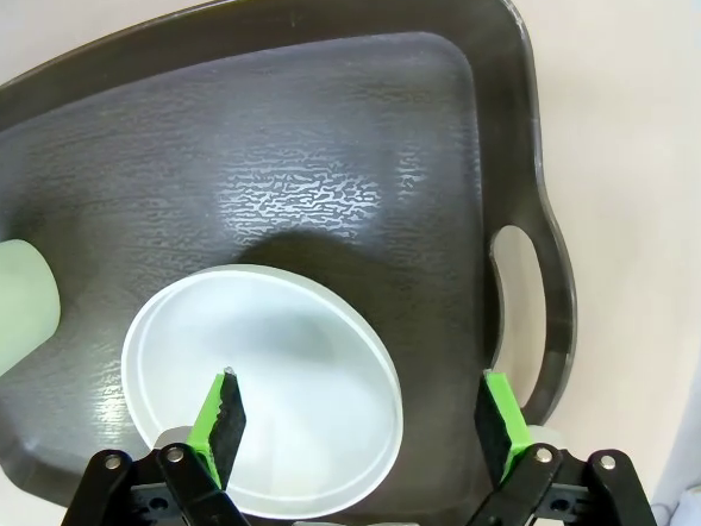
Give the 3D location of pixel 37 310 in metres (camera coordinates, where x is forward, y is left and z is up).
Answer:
(0.197, 0.175, -0.026)

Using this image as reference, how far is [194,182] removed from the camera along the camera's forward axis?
189mm

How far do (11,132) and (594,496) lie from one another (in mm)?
314

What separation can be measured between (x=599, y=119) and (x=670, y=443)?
0.204 metres

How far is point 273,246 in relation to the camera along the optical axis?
193 mm

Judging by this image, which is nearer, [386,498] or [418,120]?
[418,120]

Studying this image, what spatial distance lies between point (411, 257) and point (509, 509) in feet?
0.407

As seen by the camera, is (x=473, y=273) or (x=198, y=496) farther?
(x=473, y=273)

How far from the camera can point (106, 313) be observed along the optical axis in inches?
8.40

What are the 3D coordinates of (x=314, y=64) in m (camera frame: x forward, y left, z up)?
(0.171, 0.015, 0.084)

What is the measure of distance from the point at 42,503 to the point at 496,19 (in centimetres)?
50.3

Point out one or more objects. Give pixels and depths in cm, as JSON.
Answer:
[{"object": "pale grey-white bowl", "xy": [260, 389], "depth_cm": 17.1}]

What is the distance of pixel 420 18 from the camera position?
0.506 ft

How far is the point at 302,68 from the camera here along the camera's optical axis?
0.172 meters

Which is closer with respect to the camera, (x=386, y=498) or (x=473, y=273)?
(x=473, y=273)

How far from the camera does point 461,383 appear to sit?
0.202m

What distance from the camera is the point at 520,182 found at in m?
0.158

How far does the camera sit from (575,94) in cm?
16.3
